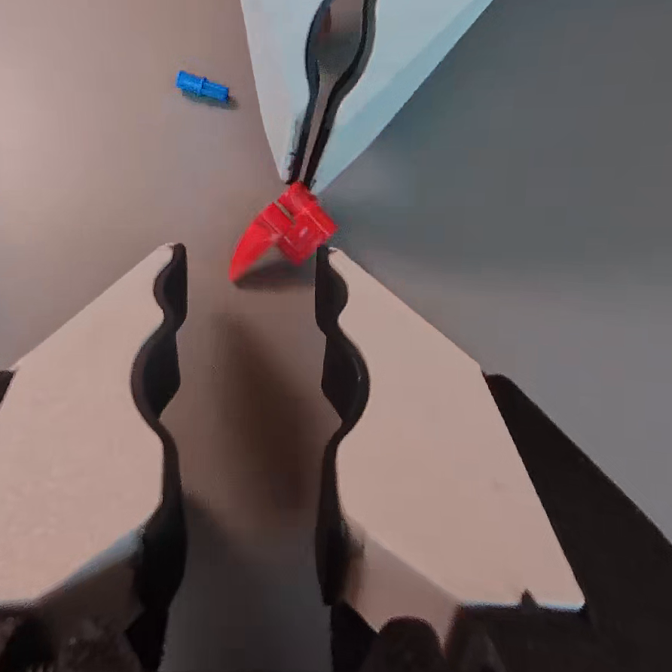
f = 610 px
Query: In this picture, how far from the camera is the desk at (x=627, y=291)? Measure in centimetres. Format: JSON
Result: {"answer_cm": 17.7}
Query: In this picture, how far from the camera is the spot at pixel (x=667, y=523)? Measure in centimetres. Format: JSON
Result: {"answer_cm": 16.2}
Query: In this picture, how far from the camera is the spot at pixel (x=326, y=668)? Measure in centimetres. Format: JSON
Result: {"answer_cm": 14.3}
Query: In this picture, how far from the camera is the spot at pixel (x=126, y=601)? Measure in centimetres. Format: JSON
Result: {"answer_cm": 6.9}
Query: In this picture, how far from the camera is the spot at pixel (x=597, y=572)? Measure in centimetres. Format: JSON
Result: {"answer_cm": 7.2}
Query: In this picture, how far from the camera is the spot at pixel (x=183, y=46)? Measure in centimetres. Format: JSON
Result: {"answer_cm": 18.1}
